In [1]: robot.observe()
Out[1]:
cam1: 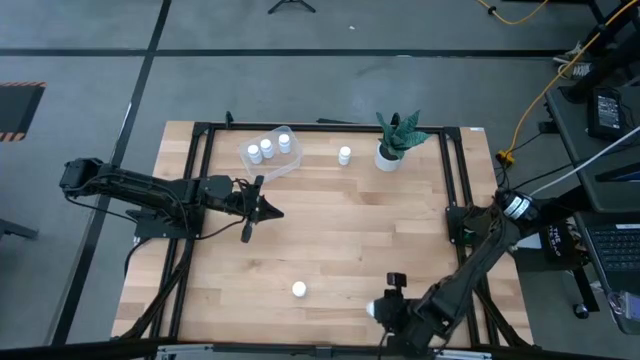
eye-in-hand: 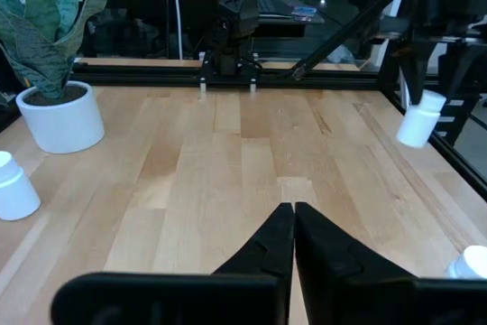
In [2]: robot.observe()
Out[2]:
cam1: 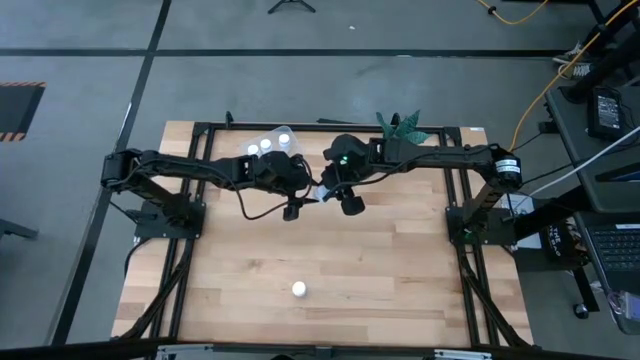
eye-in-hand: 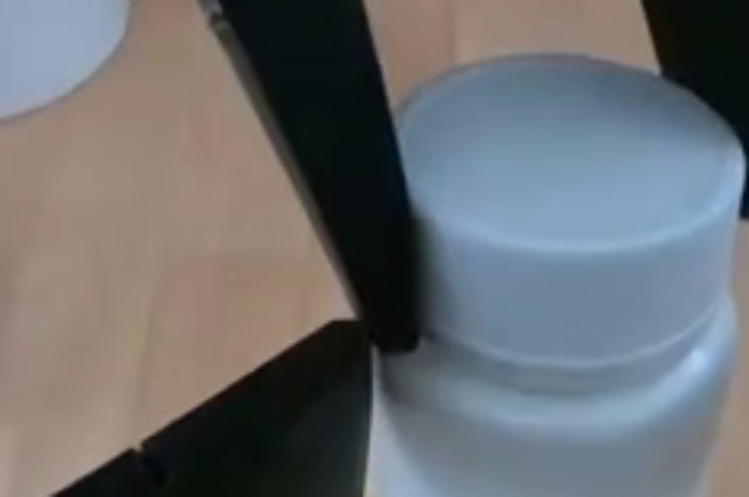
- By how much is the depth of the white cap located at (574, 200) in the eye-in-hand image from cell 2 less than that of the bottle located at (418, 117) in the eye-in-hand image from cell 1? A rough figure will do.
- 11 in.
